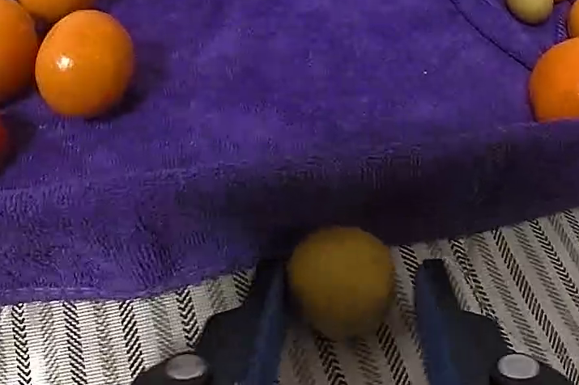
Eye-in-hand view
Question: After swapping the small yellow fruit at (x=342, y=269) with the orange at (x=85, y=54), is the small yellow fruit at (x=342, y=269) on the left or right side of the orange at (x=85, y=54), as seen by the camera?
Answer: Left.

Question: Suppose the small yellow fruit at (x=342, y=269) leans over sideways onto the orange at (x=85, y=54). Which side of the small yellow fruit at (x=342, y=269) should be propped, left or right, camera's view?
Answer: Left.

